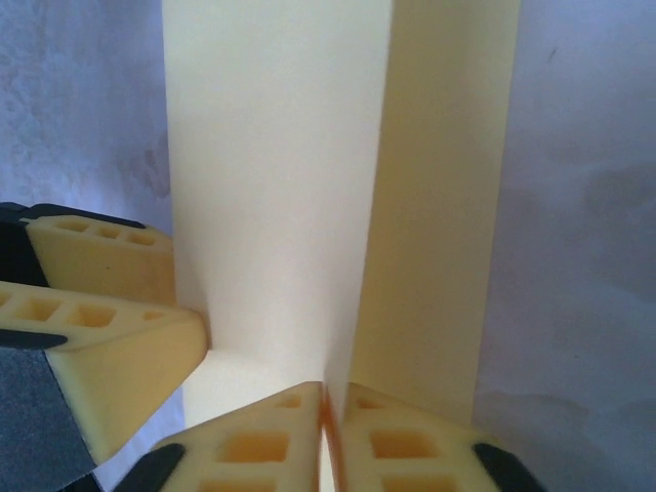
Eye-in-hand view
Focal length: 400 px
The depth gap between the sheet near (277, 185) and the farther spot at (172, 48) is 0.022 meters.
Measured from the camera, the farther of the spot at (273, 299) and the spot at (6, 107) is the spot at (6, 107).
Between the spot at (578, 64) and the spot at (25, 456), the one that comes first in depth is the spot at (578, 64).
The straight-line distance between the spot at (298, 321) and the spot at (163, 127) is 0.108 meters.
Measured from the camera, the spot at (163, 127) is 0.161 meters away.
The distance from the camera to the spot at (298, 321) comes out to 0.100 meters.
